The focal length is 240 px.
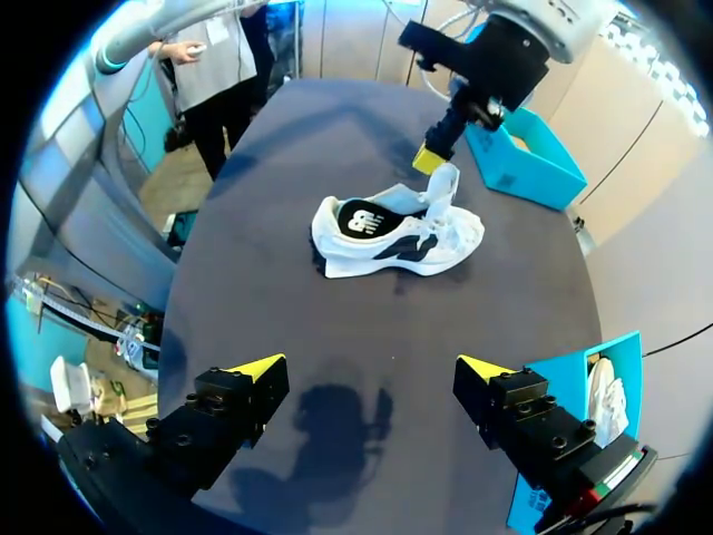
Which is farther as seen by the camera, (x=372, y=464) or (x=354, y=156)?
(x=354, y=156)

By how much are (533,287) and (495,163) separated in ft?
0.964

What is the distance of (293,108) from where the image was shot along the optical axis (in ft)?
1.849

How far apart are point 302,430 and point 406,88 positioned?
1076 mm

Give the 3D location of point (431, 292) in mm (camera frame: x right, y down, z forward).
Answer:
(96, 30, 371)

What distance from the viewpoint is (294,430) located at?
0.263m

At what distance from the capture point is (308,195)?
42.2 cm

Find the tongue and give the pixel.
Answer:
(445,190)

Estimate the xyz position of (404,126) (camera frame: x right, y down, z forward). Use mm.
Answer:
(93, -416, 564)

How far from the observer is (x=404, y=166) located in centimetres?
48.6

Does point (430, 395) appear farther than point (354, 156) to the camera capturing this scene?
No

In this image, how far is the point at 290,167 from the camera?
451 mm

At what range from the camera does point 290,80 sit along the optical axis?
0.676 m

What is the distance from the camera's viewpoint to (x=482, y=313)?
0.365m

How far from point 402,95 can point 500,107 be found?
74.7 cm

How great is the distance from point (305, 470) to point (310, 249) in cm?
35.2

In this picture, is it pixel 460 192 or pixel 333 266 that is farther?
pixel 460 192

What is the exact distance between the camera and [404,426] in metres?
0.283
